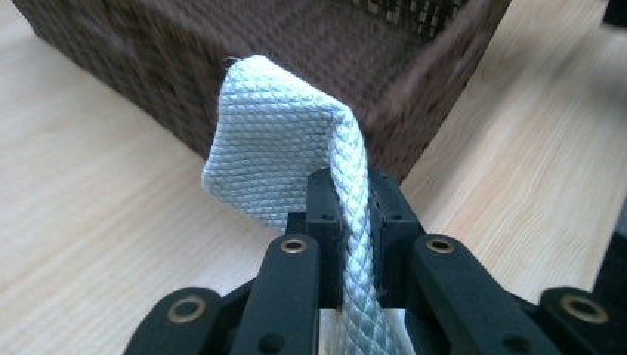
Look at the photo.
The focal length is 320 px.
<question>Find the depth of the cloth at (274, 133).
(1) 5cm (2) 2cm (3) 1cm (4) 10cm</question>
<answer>4</answer>
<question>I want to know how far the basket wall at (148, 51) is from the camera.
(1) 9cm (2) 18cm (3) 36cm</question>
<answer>2</answer>
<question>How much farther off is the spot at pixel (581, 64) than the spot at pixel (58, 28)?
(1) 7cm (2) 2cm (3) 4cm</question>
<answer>1</answer>
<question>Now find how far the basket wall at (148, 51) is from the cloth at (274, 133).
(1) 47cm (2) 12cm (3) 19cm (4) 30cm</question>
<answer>2</answer>
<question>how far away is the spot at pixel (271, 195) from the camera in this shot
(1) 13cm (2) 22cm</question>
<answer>1</answer>
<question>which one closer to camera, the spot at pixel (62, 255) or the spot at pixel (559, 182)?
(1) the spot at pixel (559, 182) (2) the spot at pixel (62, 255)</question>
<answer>2</answer>
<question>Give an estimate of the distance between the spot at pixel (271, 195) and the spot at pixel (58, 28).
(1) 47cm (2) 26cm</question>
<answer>2</answer>
